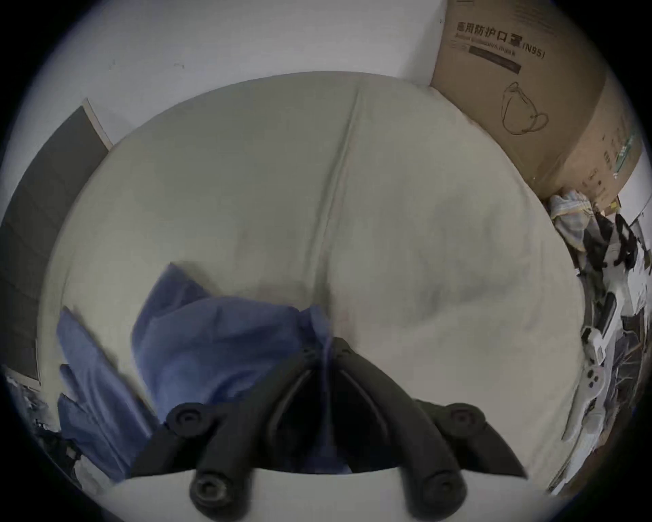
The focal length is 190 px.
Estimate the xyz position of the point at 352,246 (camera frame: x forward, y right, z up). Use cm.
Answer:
(14.3, 2.0, 1.1)

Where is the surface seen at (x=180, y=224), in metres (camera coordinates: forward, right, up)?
(0.155, -0.145, 0.037)

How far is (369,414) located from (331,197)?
0.511 ft

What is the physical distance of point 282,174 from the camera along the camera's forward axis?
0.581ft

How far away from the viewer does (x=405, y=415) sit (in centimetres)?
4.6

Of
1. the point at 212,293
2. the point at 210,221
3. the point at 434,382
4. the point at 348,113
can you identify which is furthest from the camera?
the point at 348,113

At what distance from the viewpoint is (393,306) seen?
124mm

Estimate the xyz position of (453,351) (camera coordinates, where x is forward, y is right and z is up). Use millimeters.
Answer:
(109, 92, -65)

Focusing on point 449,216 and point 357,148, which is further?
point 357,148

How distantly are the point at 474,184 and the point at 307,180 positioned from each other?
204 mm

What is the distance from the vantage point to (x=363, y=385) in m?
0.07

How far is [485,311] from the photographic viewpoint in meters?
0.12

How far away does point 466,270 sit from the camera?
13.5 centimetres

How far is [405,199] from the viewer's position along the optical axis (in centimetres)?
16.4

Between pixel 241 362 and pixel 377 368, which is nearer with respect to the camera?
pixel 377 368

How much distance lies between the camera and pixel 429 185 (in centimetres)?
17.4

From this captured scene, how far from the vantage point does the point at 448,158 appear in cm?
20.0

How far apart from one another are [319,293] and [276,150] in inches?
6.91

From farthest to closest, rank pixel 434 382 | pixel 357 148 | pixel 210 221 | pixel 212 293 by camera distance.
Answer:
pixel 357 148 > pixel 210 221 > pixel 212 293 > pixel 434 382

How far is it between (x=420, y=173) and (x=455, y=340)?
16.9 centimetres

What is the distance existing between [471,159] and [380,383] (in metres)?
0.31

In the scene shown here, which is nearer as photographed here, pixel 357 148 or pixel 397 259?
pixel 397 259

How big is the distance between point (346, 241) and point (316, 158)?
4.21 inches
